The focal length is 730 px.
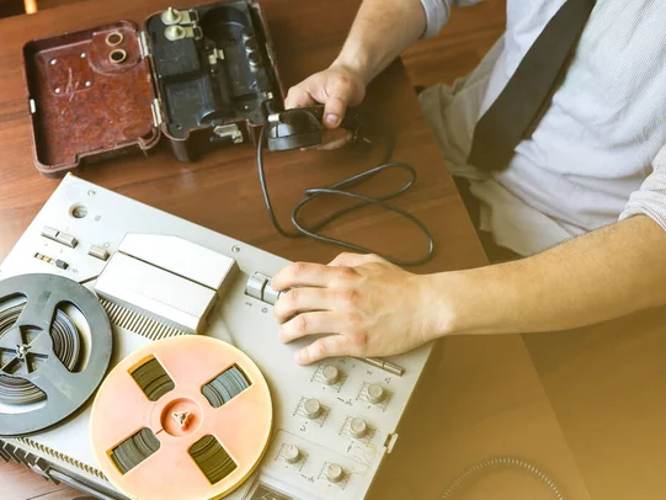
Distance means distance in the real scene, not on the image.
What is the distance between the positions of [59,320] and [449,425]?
0.47m

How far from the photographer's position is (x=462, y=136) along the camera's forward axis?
1242mm

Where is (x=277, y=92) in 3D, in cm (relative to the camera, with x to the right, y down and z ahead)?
(-8, -23, 107)

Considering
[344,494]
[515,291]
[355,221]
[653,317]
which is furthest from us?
[653,317]

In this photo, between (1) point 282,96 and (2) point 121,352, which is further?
(1) point 282,96

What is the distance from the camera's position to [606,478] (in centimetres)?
137

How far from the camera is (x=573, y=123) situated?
1.06 m

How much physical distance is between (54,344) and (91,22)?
606 millimetres

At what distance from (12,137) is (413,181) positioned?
0.59 meters

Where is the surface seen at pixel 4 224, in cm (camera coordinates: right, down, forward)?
(-46, -4, 102)

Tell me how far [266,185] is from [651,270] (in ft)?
1.70

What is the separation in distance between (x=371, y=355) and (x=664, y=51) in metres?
0.53

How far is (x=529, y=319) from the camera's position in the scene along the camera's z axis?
86 centimetres

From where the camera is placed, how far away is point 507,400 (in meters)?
0.90

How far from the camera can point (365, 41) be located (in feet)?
3.58

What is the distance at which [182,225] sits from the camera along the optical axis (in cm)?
89

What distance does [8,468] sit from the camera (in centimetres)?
84

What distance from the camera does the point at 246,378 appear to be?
783 mm

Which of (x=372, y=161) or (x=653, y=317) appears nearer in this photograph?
(x=372, y=161)

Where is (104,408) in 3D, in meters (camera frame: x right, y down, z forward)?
(-0.24, 0.17, 0.77)

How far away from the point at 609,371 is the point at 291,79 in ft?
2.86

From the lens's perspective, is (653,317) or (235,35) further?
(653,317)

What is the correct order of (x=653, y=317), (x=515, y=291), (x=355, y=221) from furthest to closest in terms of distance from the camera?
1. (x=653, y=317)
2. (x=355, y=221)
3. (x=515, y=291)
